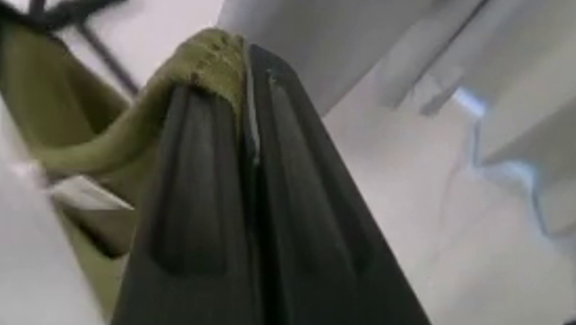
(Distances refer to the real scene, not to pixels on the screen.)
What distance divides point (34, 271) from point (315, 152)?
87.0 cm

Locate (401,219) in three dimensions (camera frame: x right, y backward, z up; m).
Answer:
(0.185, -1.216, -0.093)

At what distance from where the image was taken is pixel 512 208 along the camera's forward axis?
52.36 inches

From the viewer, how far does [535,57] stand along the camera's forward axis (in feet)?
4.057

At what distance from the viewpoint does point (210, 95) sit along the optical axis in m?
0.134

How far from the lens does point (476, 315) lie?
1.199 m

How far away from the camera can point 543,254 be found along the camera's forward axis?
1.317m

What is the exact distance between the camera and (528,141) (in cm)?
125.3

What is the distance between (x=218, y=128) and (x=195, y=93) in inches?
0.51

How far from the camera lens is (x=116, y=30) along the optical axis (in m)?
1.118

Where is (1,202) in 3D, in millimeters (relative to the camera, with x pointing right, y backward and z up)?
(-404, -918, -59)

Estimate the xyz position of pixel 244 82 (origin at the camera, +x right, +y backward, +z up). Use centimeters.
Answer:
(-0.9, -13.7, 1.6)

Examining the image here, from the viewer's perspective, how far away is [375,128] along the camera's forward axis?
127.4cm

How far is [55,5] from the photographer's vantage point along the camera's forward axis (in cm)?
105.5
